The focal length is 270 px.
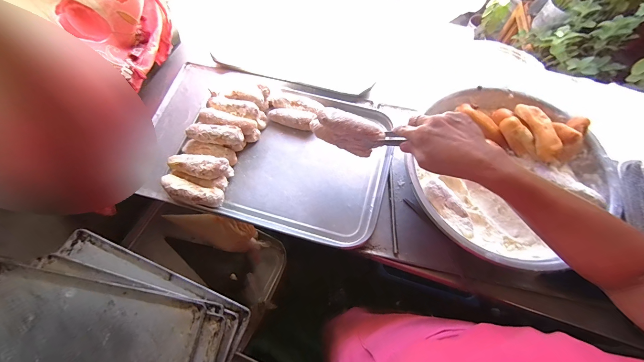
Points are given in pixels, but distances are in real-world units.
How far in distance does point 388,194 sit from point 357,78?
1685 millimetres

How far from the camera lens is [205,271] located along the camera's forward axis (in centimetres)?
65.7

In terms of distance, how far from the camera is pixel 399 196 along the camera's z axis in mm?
521

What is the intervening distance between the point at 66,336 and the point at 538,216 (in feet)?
2.023

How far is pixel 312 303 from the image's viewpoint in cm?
107.3

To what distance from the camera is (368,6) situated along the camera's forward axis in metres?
2.086

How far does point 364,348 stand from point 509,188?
31.9cm

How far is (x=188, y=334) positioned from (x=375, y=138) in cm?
38.2

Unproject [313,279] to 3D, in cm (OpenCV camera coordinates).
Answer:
(-3.6, 40.3, 111.8)

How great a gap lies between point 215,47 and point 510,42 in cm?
188.5

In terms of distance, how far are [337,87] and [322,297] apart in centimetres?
147.1

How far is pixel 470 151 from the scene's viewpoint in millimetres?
305

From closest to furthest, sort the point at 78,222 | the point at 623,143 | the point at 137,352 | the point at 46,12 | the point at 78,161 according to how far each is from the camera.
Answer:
the point at 137,352 → the point at 46,12 → the point at 78,161 → the point at 78,222 → the point at 623,143

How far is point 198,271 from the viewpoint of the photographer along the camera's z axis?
655mm

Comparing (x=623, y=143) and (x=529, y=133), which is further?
(x=623, y=143)

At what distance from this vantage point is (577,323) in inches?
16.87

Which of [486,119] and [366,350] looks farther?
[486,119]

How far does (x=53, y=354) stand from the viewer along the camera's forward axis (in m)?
0.366

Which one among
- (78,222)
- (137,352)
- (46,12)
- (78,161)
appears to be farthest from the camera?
(78,222)

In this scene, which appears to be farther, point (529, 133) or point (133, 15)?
point (133, 15)

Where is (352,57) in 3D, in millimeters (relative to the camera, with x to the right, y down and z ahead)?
(241, -983, 2169)

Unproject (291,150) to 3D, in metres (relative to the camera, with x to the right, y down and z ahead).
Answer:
(-0.063, -0.062, 0.553)

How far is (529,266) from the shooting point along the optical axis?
380mm
